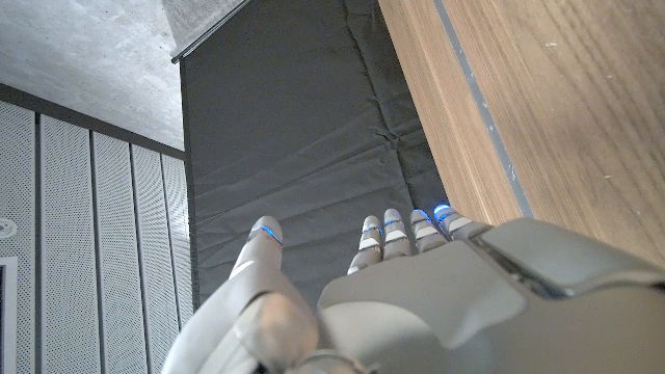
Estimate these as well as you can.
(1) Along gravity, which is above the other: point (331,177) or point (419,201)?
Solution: point (331,177)
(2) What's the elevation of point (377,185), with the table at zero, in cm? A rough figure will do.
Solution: 13
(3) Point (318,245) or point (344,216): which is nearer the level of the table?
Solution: point (344,216)
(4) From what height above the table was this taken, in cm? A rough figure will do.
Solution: 12
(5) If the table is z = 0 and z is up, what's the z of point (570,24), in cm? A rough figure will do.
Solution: 0
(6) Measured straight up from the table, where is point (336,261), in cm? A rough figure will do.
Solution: 30
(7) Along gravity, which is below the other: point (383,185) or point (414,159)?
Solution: point (414,159)
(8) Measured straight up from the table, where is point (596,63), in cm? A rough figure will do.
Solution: 0
